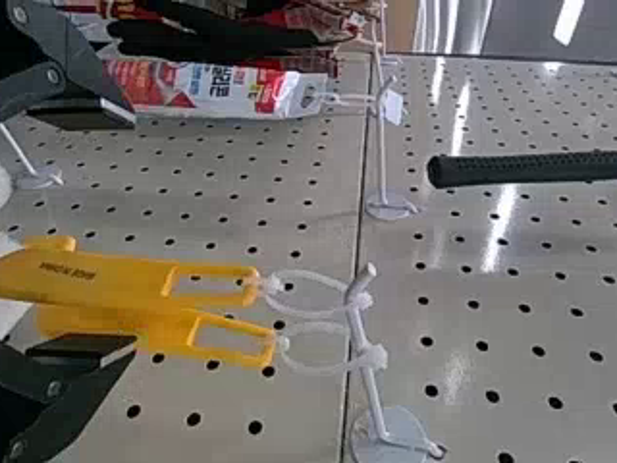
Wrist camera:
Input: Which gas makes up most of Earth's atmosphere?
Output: Nitrogen
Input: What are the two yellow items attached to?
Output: They are looped onto a white hook on the board by pale plastic ties.
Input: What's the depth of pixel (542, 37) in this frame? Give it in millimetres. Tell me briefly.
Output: Looks like 1432mm.
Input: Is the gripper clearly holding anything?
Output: No, its jaws look open
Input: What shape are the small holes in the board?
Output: The small holes in the board are round.
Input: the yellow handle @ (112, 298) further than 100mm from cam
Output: Yes.
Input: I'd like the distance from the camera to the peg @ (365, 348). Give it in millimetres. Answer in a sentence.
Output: The peg @ (365, 348) sits about 147mm away.
